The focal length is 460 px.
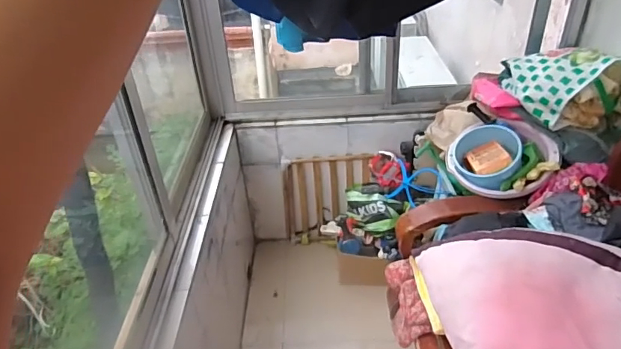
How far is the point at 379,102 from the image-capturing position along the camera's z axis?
1.859 metres

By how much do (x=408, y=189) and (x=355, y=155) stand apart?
1.003ft

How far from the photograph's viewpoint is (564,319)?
0.898m

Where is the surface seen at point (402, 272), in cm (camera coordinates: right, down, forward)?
(31.4, 33.5, 155.3)

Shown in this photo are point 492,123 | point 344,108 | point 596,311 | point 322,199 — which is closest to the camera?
point 596,311

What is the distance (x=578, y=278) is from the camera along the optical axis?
3.110ft

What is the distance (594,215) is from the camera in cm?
130.8

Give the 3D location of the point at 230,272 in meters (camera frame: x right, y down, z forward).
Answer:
(-0.292, 0.361, 1.673)

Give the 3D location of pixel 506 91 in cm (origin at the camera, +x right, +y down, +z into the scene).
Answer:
(71.8, -30.2, 167.0)

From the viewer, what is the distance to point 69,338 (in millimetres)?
1963

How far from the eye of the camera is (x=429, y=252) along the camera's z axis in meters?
1.231

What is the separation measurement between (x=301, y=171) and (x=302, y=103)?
305 millimetres

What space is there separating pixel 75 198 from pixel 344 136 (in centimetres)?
115.2

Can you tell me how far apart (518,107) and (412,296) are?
2.509 feet

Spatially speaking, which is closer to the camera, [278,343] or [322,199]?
[278,343]

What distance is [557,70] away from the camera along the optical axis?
4.904 feet

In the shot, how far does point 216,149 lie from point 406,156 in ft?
2.511

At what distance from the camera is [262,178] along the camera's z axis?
2.164m

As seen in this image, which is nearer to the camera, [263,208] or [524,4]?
[524,4]

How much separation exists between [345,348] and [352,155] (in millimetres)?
786

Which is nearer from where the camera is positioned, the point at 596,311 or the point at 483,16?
the point at 596,311

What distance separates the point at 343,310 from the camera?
1.882m

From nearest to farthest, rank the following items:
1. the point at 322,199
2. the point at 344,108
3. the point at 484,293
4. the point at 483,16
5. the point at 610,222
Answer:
the point at 484,293
the point at 610,222
the point at 344,108
the point at 322,199
the point at 483,16
